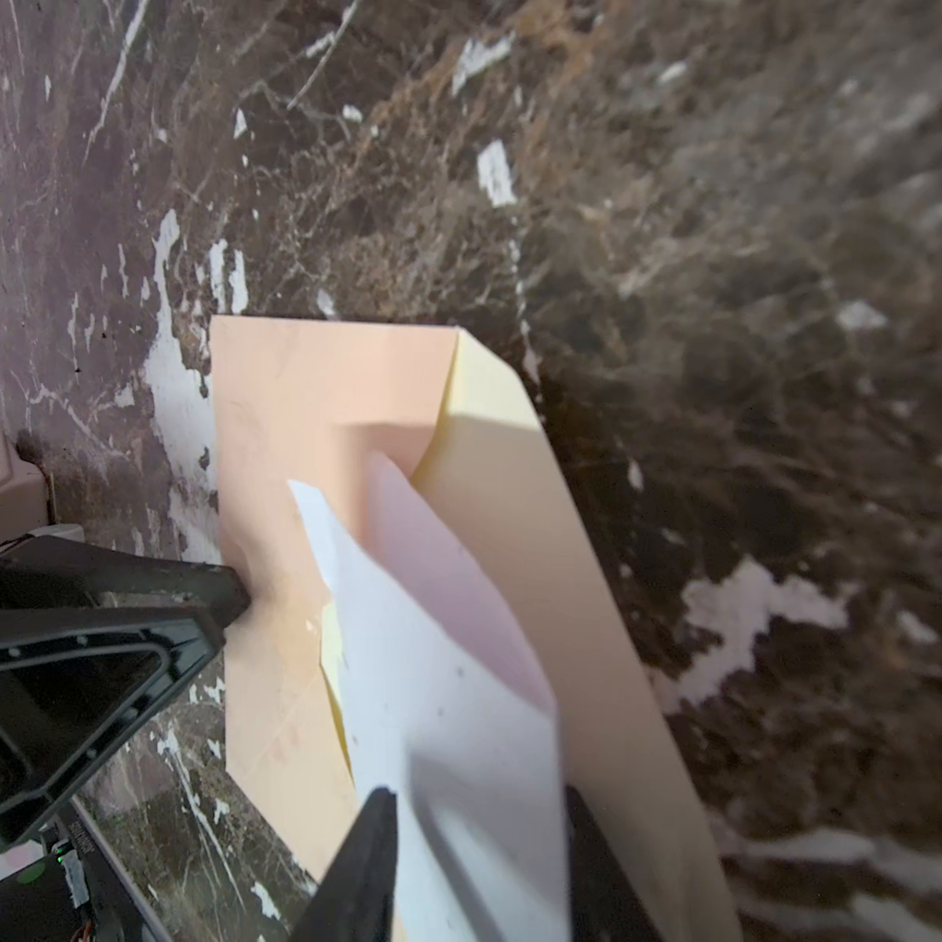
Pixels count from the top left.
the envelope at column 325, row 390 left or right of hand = Left
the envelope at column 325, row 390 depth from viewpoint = 13.5 cm
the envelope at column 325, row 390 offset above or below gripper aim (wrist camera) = Up: 4.4 cm
